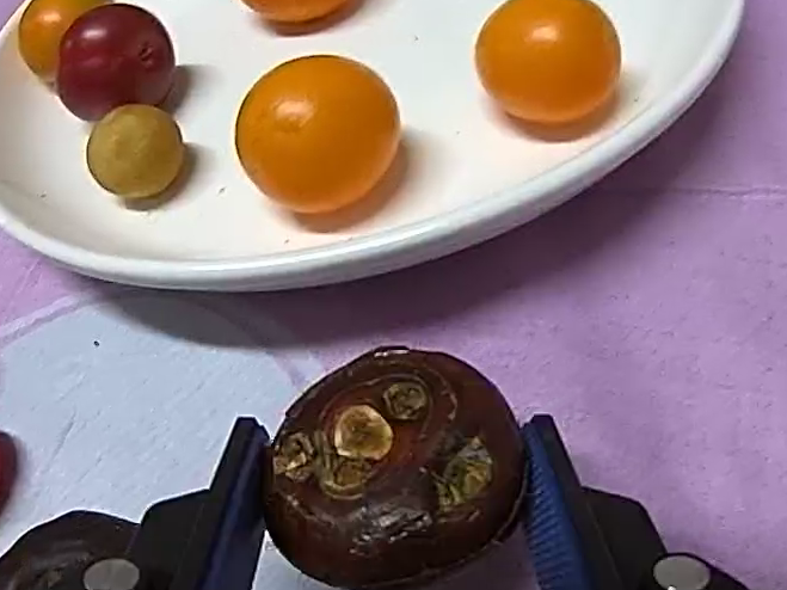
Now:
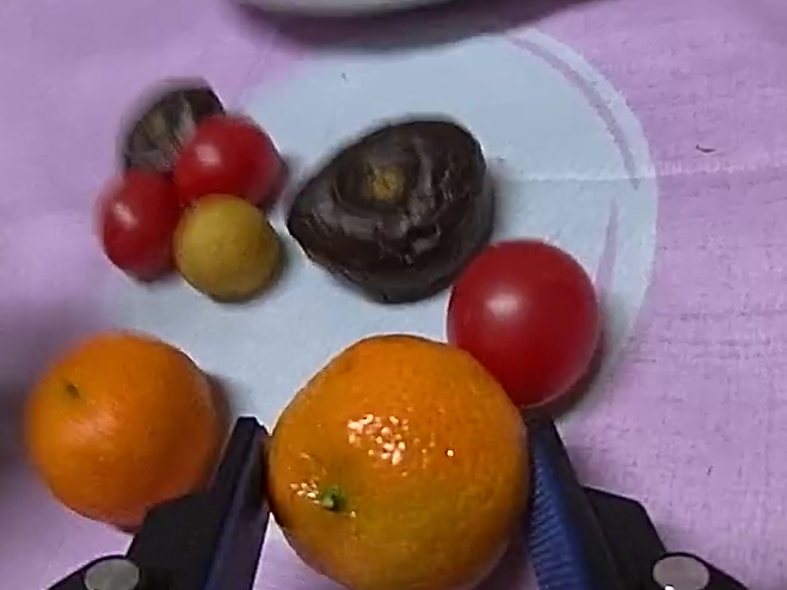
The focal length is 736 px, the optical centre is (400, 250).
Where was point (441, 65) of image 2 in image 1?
[198, 375]
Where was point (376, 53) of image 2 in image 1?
[137, 320]
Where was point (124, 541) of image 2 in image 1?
out of view
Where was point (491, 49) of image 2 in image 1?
[260, 371]
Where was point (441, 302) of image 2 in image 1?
out of view
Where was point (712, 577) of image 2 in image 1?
on the gripper
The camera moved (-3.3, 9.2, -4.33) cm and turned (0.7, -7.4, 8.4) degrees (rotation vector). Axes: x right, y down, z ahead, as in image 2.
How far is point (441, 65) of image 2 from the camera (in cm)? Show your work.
In image 1: (198, 375)
Lens distortion: small
With the camera's turn undone = (198, 375) rotated by (-0.7, 7.4, -8.4) degrees = (317, 402)
Shift in y = 402 − 65 = 337 px
Pixels from centre = 402 − 250 = 152 px
Depth = (focal length × move down − pixels from centre × move ahead) ÷ shift = (736 × 9.2 − 152 × (-4.33)) ÷ 337 = (6771.2 − (-658.16)) ÷ 337 = 7429.36 ÷ 337 = 22.0 cm
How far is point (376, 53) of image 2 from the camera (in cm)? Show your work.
In image 1: (137, 320)
Lens distortion: too large to triangulate
Depth ≈ 23.1 cm
